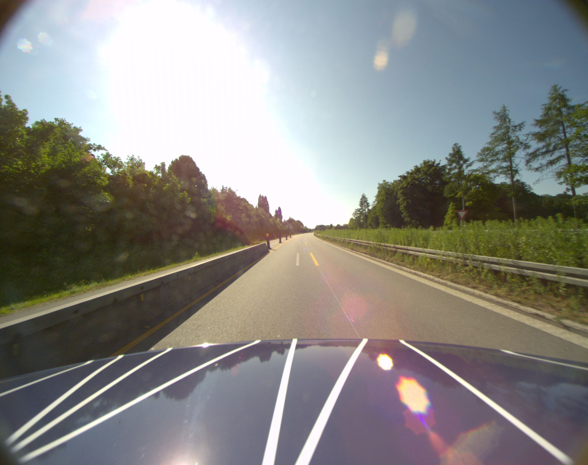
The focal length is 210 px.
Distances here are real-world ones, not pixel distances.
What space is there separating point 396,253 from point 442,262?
11.4 ft

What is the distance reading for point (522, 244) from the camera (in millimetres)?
4712

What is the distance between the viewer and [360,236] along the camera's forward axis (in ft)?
53.4

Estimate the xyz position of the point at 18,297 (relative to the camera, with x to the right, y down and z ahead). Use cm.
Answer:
(-937, 222, 712)

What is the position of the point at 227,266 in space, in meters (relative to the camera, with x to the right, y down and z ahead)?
(-2.34, 1.21, 7.36)

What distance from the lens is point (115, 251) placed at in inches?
507

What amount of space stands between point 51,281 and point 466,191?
41.0 m

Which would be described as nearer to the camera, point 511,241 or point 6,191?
point 511,241

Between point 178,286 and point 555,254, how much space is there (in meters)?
7.59

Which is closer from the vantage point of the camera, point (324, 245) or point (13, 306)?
point (13, 306)

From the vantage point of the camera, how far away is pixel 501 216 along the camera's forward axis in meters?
25.7

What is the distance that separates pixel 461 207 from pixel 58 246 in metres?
40.5

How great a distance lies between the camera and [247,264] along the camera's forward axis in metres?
10.8

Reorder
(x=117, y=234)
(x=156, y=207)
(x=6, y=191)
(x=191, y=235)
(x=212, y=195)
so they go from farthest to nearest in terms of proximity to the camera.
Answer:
(x=212, y=195), (x=191, y=235), (x=156, y=207), (x=117, y=234), (x=6, y=191)

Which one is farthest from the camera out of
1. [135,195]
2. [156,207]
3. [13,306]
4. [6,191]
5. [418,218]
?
[418,218]

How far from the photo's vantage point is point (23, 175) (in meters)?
9.31

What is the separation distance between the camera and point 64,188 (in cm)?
1068

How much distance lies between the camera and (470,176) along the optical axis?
26088 mm

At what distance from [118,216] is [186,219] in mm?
7841

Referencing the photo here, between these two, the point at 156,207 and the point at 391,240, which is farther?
the point at 156,207

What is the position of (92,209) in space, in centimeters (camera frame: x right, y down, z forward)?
(-1172, -132, 1221)

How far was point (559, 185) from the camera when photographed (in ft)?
50.2

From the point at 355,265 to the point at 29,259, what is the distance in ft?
47.2
